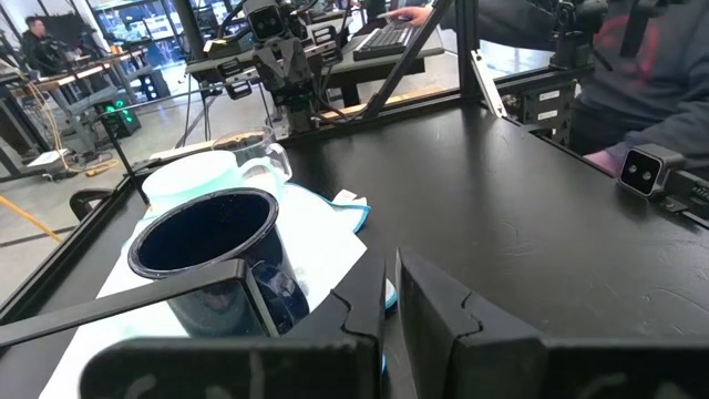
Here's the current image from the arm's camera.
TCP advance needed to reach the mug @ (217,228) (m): 0.171
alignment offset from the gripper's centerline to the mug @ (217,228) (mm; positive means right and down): (-125, 64)
